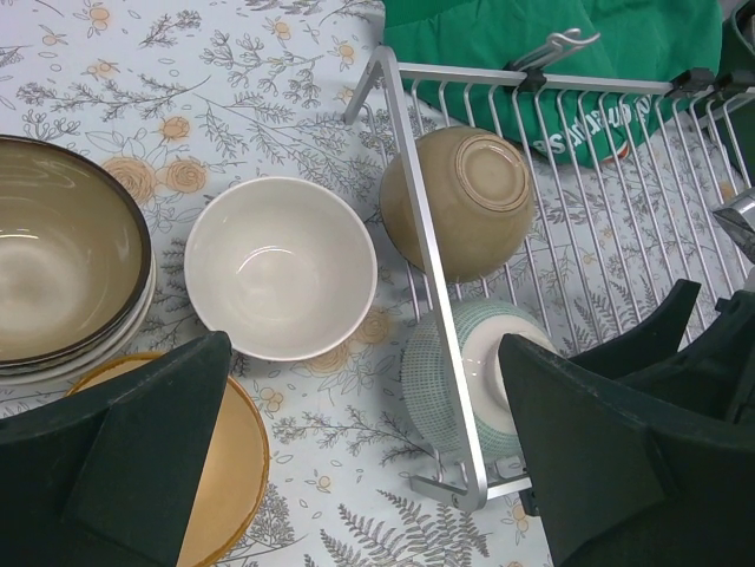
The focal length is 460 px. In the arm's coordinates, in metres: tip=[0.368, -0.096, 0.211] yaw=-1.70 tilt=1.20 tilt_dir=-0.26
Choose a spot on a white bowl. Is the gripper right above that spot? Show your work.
White bowl: pixel (281, 266)
Where the gripper would land: (280, 390)
Gap right in the picture ~ -0.006 m
Gap up in the picture ~ 0.086 m
Picture right, in the arm's axes = (cos(yaw), sin(yaw)) = (cos(-1.70), sin(-1.70)) = (-0.129, -0.992)
Picture up, in the arm's axes = (-sin(yaw), cos(yaw)) = (0.992, -0.129)
Move = gap right * picture right + gap up * picture up = -0.006 * (-0.129, -0.992) + 0.086 * (0.992, -0.129) = (0.086, -0.005) m
Goal = tip + move = (0.368, -0.096) + (0.086, -0.005) = (0.454, -0.101) m
Distance to move = sqrt(0.086**2 + (-0.005)**2) = 0.086 m
Lined up (within 0.02 m)? 0.086 >= 0.02, so no
